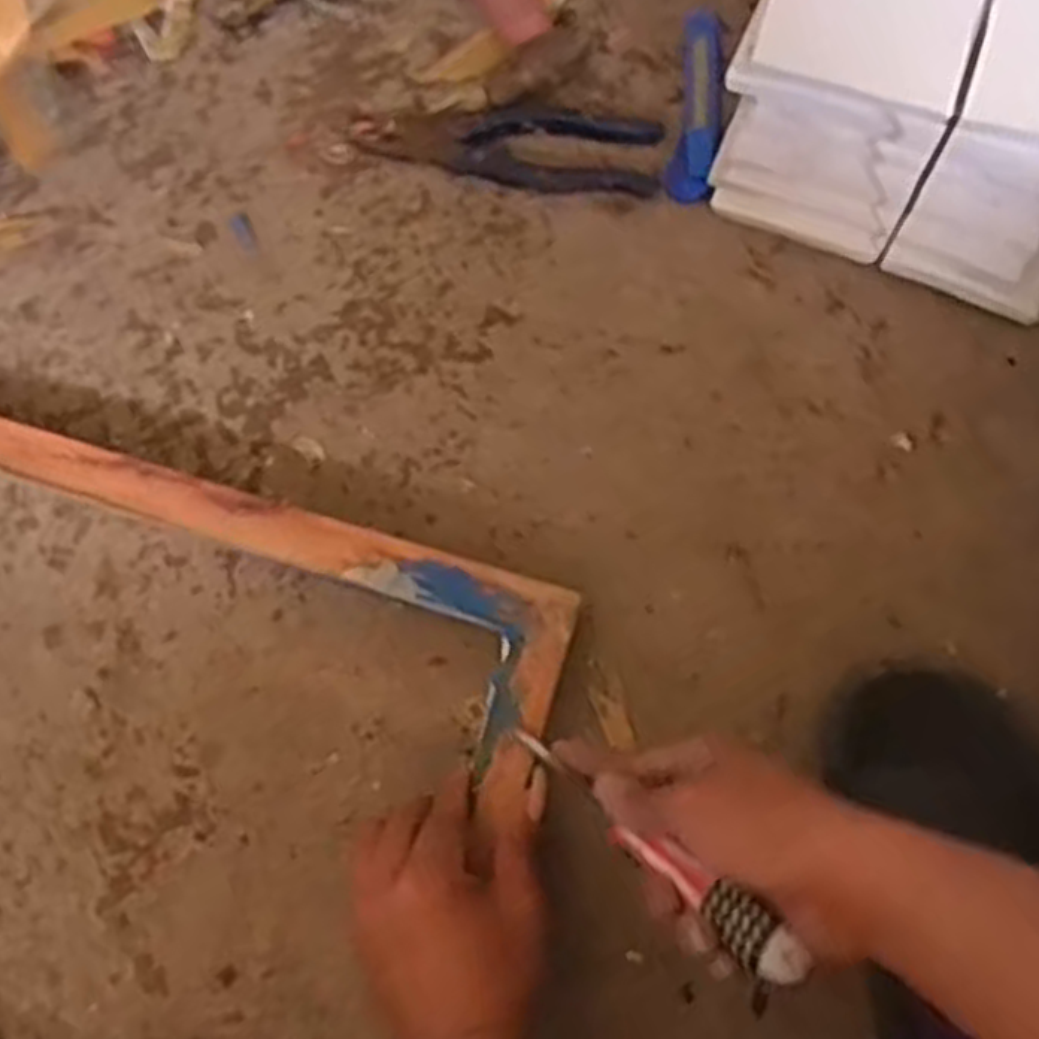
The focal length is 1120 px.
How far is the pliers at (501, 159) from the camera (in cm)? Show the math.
Edge pixels: (354, 123), (654, 196)
Real size across the line of sight ≈ 19.0 cm
Size in pixels = √((654 − 354)² + (196 − 123)²) = 309 px
Depth = focal length × real size / size in pixels = 1120 × 19.0 / 309 = 68.9 cm
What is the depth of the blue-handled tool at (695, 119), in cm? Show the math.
Edge pixels: (712, 11), (685, 204)
Real size across the line of sight ≈ 12.5 cm
Size in pixels = √((712 − 685)² + (204 − 11)²) = 195 px
Depth = focal length × real size / size in pixels = 1120 × 12.5 / 195 = 71.8 cm
